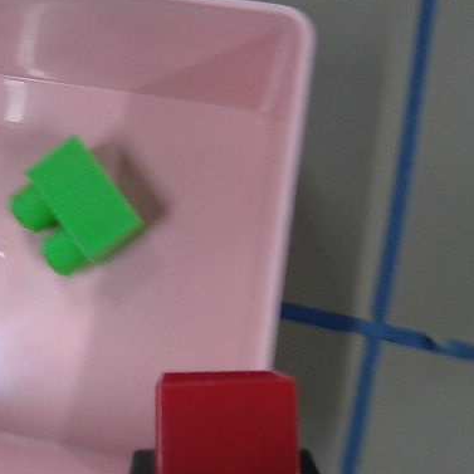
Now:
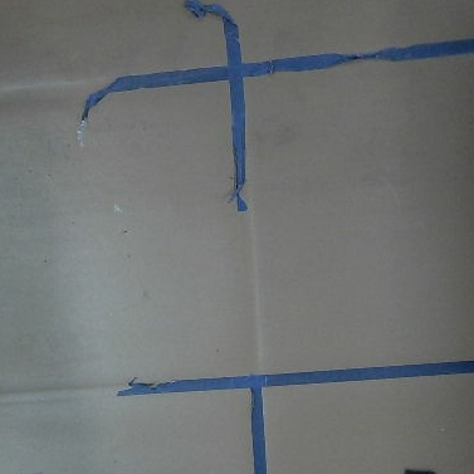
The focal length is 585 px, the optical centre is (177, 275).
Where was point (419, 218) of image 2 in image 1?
out of view
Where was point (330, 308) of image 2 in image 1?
out of view
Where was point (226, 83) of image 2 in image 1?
out of view
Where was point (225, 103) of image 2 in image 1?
out of view
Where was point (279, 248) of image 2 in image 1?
out of view
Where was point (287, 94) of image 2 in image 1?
out of view
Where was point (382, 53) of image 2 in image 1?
out of view
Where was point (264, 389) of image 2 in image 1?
out of view
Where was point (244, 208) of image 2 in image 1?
out of view
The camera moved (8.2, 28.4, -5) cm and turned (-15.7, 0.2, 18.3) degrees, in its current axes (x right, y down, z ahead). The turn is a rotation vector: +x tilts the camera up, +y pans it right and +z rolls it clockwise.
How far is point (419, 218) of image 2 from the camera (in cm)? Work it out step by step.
Same point in image 1: out of view, so can't triangulate
Estimated depth ~ 44.4 cm
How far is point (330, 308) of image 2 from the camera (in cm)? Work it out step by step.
Same point in image 1: out of view, so can't triangulate
Estimated depth ~ 46.1 cm
